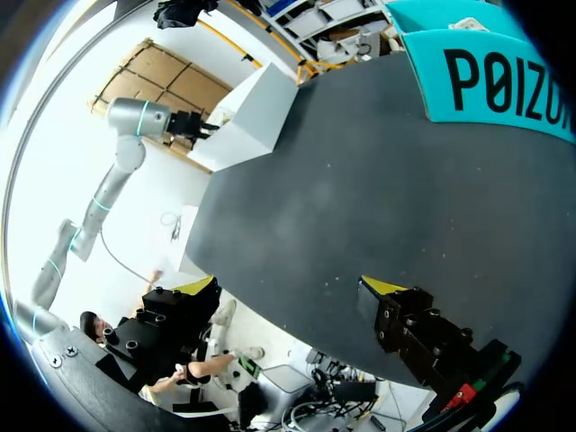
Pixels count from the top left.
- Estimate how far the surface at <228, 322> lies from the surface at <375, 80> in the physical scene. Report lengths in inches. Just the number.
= 73.2
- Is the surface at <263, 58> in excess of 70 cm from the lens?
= Yes.
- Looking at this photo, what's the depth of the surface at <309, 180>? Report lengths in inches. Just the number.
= 14.0
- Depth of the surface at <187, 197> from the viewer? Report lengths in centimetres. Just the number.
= 142.9
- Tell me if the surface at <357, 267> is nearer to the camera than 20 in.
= Yes.
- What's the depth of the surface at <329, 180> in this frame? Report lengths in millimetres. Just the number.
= 320
